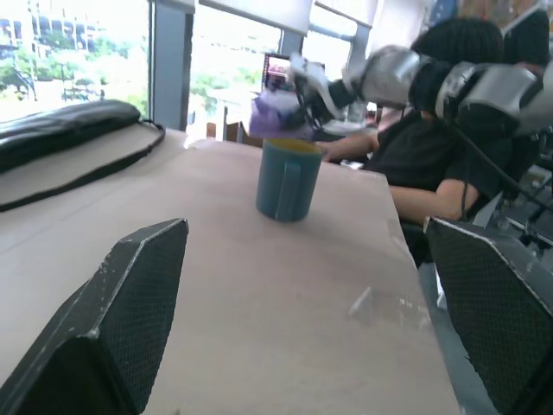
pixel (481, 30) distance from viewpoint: 0.840 meters.
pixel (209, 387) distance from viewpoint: 0.211 meters.
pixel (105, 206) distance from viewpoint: 0.394 meters.
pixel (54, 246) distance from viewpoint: 0.312 meters.
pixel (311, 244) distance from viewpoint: 0.395 meters.
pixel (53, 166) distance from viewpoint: 0.452 meters.
